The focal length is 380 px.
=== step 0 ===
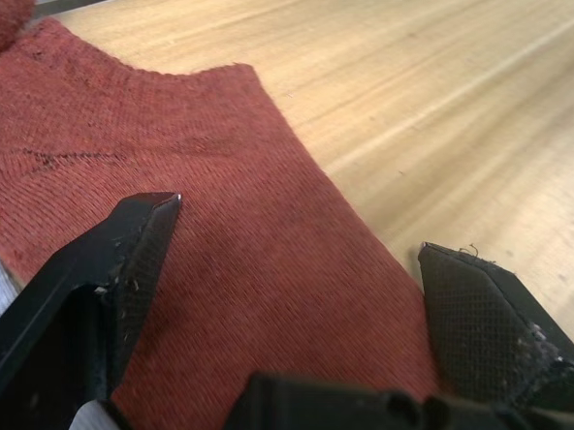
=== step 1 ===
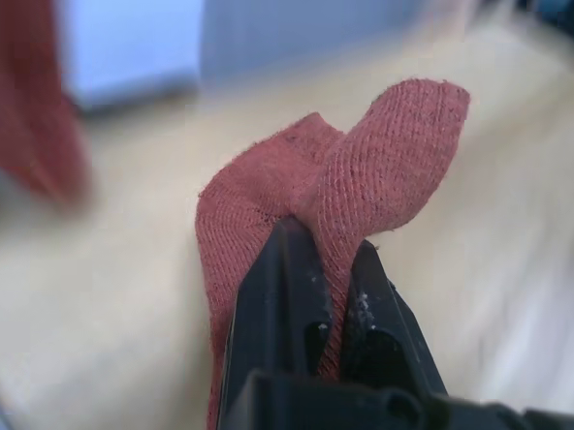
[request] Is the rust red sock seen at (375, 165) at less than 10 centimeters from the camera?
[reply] yes
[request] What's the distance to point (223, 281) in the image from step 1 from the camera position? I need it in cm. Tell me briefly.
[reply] Maybe 9.6 centimeters.
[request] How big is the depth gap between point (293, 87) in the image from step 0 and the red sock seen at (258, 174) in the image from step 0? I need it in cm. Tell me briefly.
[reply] 3.6 centimeters.
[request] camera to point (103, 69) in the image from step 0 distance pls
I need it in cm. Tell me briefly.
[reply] 12.5 centimeters or so.
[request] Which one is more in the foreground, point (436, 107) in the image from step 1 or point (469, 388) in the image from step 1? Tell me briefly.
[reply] It looks like point (436, 107) in the image from step 1 is nearer.
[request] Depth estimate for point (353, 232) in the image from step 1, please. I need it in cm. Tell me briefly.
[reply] 7.2 centimeters from the camera.
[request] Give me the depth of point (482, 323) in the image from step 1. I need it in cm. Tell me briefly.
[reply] Its depth is about 15.9 centimeters.
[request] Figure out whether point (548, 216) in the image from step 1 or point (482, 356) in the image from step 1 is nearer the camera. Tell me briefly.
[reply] Closer: point (482, 356) in the image from step 1
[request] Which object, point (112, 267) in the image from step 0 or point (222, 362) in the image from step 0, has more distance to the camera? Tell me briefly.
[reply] It would be point (222, 362) in the image from step 0.
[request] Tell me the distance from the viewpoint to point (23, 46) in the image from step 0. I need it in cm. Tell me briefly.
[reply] Close to 11.9 centimeters.
